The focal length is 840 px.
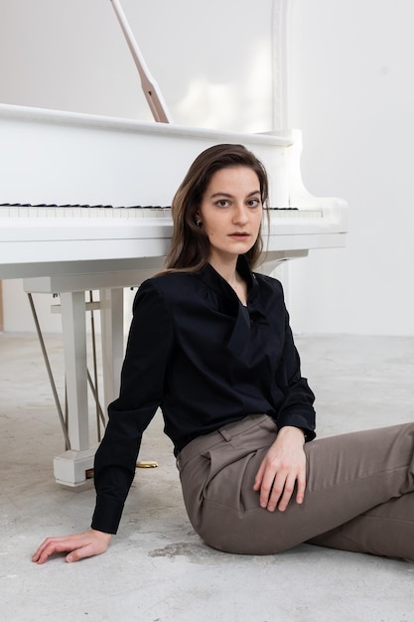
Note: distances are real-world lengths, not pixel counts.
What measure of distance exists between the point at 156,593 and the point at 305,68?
4.64 metres

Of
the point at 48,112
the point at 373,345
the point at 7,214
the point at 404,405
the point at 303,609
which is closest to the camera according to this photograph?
the point at 303,609

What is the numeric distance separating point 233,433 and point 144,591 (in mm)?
359

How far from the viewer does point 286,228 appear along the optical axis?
2.46 meters

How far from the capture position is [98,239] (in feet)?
6.26

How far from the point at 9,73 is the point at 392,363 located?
392 cm

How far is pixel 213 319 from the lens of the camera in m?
1.77

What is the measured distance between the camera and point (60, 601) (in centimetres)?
159

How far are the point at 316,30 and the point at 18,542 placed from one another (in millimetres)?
4510

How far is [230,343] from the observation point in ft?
5.70

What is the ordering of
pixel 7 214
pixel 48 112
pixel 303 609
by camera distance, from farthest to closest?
pixel 48 112, pixel 7 214, pixel 303 609

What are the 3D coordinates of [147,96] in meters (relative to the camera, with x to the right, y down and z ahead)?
(-0.19, -0.69, 2.73)

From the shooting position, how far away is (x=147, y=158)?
2.45 m

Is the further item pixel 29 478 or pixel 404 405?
pixel 404 405

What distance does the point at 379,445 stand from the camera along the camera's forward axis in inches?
64.3

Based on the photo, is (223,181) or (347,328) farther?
(347,328)

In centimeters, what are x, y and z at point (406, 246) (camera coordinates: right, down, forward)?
(128, -41, 542)

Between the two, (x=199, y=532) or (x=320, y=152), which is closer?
(x=199, y=532)

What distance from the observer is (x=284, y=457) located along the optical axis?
1.64 m

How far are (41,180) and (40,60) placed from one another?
467 centimetres

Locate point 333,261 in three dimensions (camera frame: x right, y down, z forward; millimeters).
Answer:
(843, -329, 5648)

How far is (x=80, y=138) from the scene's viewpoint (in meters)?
2.28

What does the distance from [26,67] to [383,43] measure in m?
2.78
